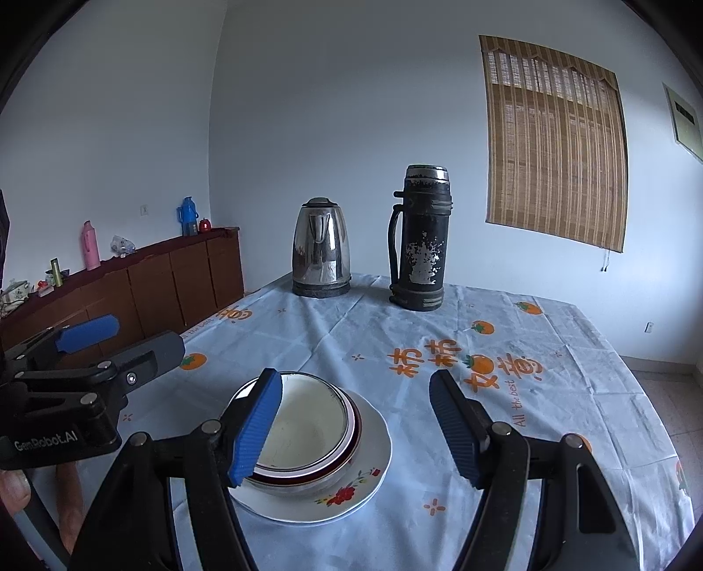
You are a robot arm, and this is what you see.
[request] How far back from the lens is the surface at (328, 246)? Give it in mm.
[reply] around 661 millimetres
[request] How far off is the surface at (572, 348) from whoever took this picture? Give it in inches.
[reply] around 17.2 inches
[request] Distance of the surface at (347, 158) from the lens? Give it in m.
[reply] around 1.778 metres
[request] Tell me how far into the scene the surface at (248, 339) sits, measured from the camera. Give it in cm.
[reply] around 48.4 centimetres
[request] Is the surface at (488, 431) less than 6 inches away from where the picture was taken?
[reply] yep
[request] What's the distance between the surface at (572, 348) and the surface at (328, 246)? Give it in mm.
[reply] around 626 millimetres
